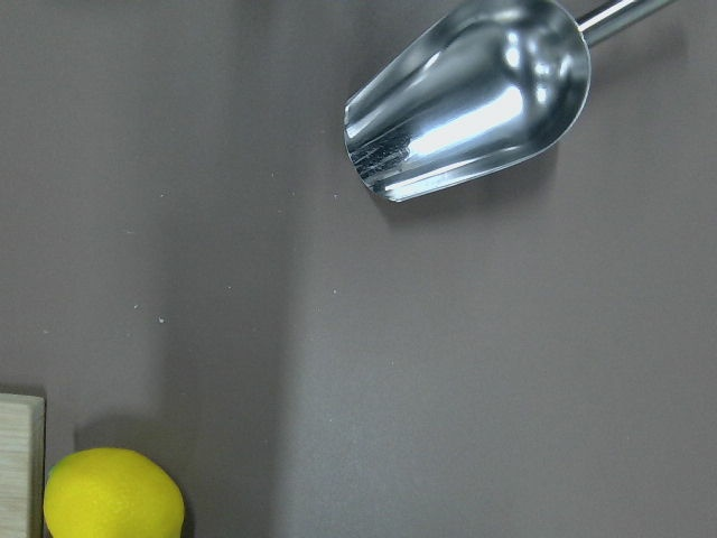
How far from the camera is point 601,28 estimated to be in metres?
0.295

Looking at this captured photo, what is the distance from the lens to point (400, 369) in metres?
0.347

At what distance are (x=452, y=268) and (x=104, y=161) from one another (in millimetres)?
241

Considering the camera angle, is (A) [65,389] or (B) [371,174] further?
(A) [65,389]

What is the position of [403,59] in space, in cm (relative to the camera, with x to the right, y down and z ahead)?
(2.7, -12.5, 31.3)

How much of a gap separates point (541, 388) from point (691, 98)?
21.3 cm

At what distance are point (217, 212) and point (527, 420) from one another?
249mm

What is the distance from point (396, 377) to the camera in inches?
13.69

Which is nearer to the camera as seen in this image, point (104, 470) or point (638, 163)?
point (104, 470)

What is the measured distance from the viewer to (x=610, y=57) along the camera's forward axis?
334mm

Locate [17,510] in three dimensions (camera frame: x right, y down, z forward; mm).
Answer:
(-227, 161, 341)

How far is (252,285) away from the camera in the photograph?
1.136 ft

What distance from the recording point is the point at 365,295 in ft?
1.133

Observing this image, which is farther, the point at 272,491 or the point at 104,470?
the point at 272,491

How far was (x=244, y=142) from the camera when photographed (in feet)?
1.120

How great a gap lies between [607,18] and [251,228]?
0.247 metres

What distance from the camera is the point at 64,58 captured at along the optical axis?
0.341m

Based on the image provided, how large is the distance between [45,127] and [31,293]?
0.111 metres

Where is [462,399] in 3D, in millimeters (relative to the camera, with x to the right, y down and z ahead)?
(69, 89, 348)

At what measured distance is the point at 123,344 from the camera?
1.148 ft

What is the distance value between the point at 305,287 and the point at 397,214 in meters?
0.078
